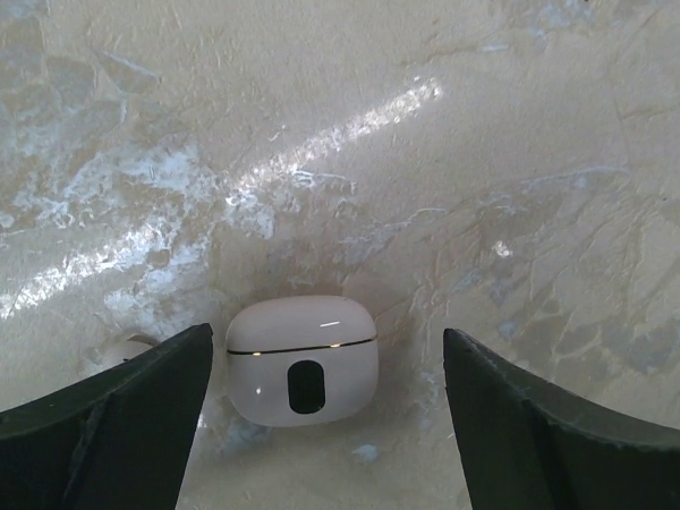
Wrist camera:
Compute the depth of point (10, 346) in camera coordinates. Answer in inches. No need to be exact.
6 inches
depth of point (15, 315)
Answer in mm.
156 millimetres
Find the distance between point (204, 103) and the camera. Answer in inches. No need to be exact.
6 inches
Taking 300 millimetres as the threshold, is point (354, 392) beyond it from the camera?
Nope
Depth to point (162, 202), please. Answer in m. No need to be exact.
0.16 metres
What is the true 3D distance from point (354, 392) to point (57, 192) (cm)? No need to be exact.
12 centimetres
